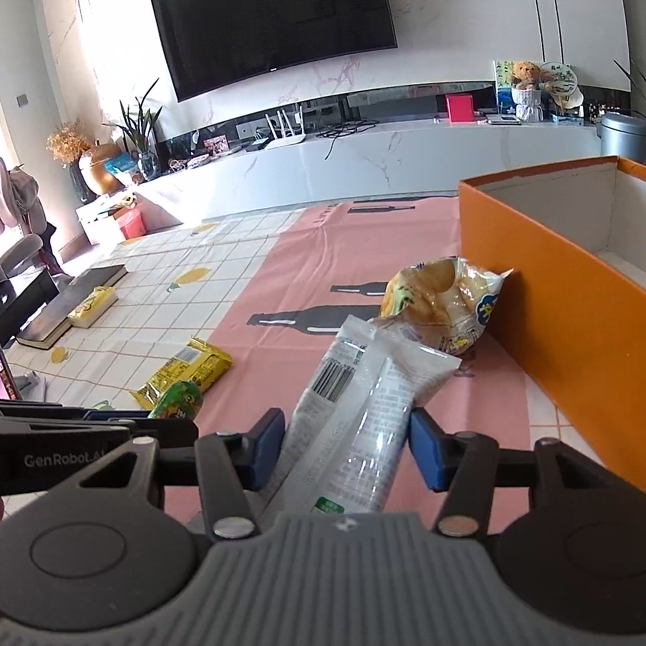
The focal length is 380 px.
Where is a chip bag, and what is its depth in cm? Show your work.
Position in the image: (439, 303)
Endpoints: (392, 278), (490, 316)
Size in pixels = sqrt((490 - 392)^2 + (316 - 278)^2) = 105 px
Actual size: about 7.3 cm
Depth = focal length * actual size / size in pixels = 380 * 7.3 / 105 = 26.4 cm
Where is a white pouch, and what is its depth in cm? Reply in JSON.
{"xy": [343, 444], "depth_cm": 13.6}
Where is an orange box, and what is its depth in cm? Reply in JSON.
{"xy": [604, 240], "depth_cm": 36.3}
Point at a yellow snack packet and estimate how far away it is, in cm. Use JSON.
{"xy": [201, 363], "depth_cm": 33.0}
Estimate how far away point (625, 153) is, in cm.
114.8
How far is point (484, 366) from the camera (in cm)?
28.2
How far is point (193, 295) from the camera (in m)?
0.465
